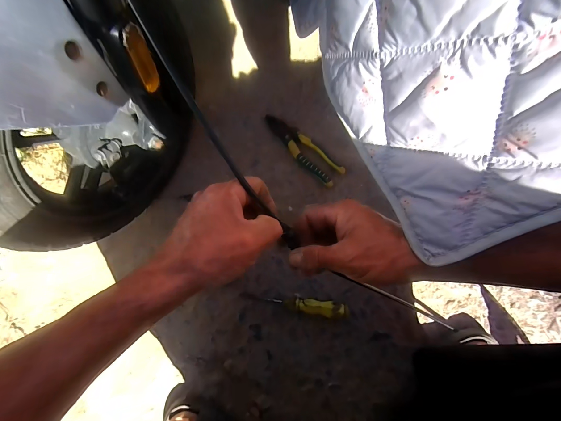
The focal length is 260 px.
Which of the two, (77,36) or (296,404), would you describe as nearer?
(77,36)

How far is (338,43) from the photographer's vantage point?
0.21m

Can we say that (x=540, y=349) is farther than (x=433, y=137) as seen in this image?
Yes

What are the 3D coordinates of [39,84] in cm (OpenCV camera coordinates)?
(-19.1, -10.0, 20.5)

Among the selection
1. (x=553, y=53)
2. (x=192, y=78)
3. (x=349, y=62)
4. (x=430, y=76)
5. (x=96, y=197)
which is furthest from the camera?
(x=192, y=78)

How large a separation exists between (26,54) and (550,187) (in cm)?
36.1

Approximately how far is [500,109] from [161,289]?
0.24 metres

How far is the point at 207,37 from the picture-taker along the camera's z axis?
0.57 metres

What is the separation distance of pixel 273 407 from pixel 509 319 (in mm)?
470

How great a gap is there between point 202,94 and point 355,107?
1.444 feet

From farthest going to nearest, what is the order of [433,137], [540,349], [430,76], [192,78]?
[192,78]
[540,349]
[433,137]
[430,76]

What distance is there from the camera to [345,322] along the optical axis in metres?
0.49

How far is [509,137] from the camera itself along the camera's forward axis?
15.3 cm

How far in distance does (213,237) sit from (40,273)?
1.846 ft

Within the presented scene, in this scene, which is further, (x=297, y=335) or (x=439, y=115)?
(x=297, y=335)

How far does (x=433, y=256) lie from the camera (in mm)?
208

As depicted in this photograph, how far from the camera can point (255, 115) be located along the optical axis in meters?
0.55

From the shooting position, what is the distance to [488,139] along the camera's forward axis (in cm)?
16.6

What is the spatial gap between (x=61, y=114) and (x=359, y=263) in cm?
29.3

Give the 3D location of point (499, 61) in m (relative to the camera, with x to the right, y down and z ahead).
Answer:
(0.112, -0.076, 0.133)

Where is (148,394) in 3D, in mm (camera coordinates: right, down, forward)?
(-252, 353, 497)

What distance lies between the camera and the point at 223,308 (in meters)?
0.51

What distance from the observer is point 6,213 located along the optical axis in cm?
25.8
